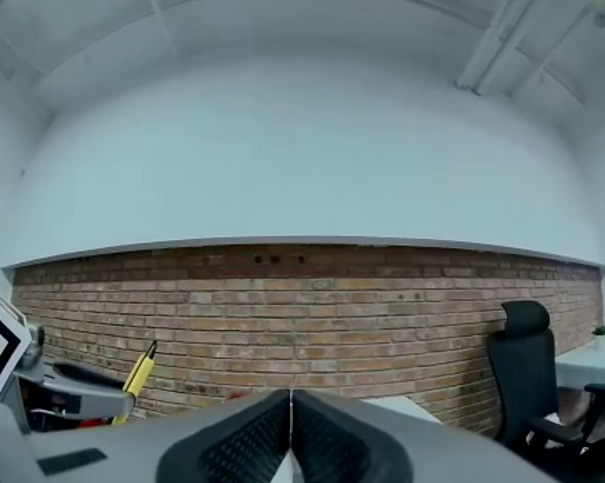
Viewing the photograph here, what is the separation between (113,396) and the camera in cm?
12.7

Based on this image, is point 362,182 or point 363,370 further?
point 362,182

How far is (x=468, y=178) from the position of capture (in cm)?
92.6

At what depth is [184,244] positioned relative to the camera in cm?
82.5

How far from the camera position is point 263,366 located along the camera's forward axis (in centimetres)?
73.7

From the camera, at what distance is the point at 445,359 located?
2.448 ft

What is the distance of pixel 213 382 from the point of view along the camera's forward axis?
70.2cm

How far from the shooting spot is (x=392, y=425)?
5.6 centimetres

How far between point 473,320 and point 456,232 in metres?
0.443

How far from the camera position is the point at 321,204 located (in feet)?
2.731

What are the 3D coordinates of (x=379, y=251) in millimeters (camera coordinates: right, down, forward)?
(346, 41, 918)

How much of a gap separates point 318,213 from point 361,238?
0.635 feet

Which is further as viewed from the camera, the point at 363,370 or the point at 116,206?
the point at 116,206

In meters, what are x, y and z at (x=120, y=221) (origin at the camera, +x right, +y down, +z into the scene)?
(-0.847, -0.129, 0.806)

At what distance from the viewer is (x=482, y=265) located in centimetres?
90.6

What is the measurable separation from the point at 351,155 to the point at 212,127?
69.5 cm

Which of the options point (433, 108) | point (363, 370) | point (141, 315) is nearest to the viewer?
point (363, 370)

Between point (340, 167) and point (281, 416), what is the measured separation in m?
0.929

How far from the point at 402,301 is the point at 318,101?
1086 mm

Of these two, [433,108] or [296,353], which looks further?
[433,108]

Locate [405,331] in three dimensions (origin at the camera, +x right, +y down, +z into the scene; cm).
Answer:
(45.1, 37.6, 79.4)

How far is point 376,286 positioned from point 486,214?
2.243ft

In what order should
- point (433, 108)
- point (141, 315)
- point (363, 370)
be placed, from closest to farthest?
point (363, 370) < point (141, 315) < point (433, 108)
